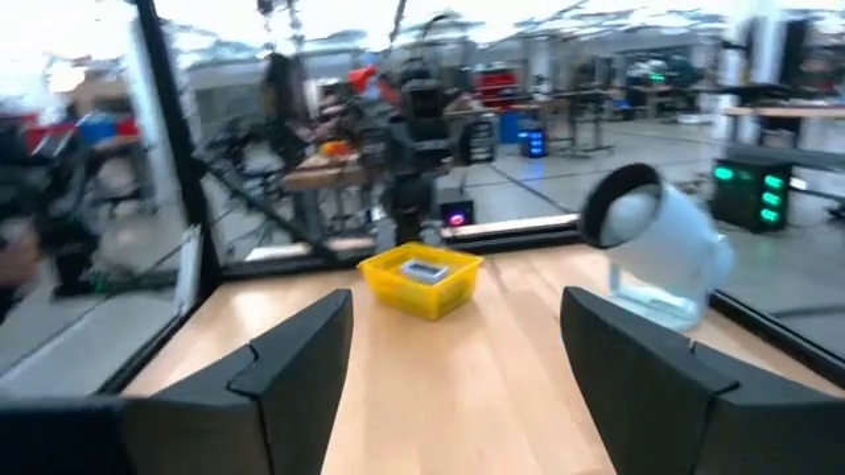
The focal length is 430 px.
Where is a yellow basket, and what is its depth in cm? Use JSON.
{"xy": [421, 293], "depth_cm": 56.7}
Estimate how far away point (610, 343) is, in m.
0.082
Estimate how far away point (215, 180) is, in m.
0.726
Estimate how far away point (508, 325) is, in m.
0.545
